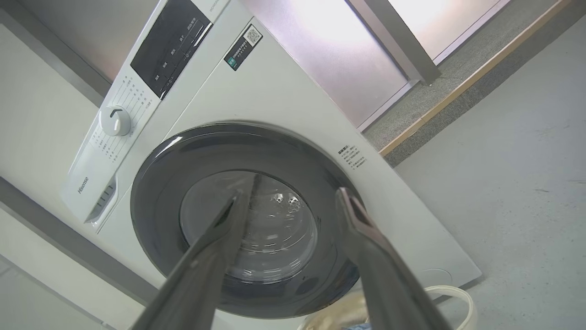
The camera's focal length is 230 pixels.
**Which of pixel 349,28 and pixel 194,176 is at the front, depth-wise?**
pixel 194,176

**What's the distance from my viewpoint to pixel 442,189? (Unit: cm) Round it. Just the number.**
79

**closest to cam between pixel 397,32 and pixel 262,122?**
pixel 262,122

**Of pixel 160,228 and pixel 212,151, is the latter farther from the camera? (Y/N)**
N.

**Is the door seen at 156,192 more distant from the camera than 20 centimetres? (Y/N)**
Y.

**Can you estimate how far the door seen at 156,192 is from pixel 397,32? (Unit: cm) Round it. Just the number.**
127

